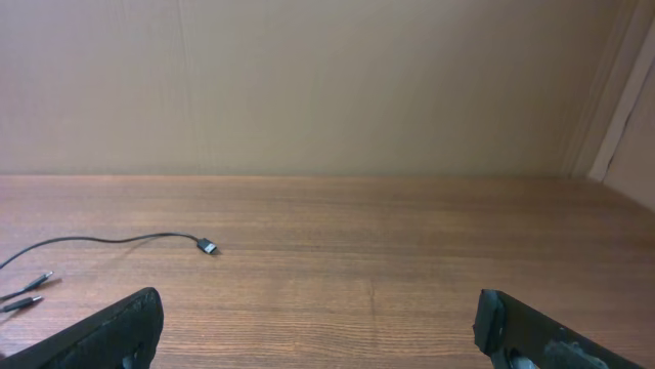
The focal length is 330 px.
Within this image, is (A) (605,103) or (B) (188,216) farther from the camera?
(A) (605,103)

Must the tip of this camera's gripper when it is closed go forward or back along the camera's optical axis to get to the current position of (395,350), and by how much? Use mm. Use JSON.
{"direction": "forward", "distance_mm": 200}

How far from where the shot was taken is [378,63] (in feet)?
1.856

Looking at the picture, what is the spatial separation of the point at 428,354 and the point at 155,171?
1.879 feet

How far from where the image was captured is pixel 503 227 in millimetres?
477

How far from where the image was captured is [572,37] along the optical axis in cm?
55.0

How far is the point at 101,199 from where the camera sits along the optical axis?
0.541 m

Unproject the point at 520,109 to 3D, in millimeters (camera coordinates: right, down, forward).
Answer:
(357, -135, 600)

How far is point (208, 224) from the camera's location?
0.476m

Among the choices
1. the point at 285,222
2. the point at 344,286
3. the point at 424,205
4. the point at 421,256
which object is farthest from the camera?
the point at 424,205

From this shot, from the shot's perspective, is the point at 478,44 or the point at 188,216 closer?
the point at 188,216

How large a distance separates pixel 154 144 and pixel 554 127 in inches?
29.47

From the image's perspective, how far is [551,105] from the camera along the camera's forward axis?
59.8 centimetres

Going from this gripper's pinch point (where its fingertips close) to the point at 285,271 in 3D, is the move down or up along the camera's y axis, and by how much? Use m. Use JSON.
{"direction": "down", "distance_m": 0.067}

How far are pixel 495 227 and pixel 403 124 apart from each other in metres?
0.240

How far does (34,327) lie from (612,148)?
876 mm

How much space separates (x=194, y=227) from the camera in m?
0.470

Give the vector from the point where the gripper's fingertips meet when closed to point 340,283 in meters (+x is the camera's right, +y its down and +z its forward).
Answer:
(0.018, 0.076, 0.274)

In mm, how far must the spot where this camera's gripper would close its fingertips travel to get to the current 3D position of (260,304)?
269

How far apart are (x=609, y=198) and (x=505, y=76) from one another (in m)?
0.273

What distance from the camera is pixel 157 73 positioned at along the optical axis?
56.4 centimetres

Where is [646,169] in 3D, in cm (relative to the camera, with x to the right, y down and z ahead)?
(52.8, -2.3, 53.9)

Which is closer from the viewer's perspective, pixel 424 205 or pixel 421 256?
pixel 421 256

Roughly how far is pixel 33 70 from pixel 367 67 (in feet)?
1.865

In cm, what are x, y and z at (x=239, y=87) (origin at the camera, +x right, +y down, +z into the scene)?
(-14.7, -16.7, 57.8)

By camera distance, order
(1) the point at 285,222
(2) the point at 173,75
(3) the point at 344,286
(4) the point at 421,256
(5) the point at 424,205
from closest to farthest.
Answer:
(3) the point at 344,286 < (4) the point at 421,256 < (1) the point at 285,222 < (5) the point at 424,205 < (2) the point at 173,75

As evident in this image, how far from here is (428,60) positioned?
1.855 feet
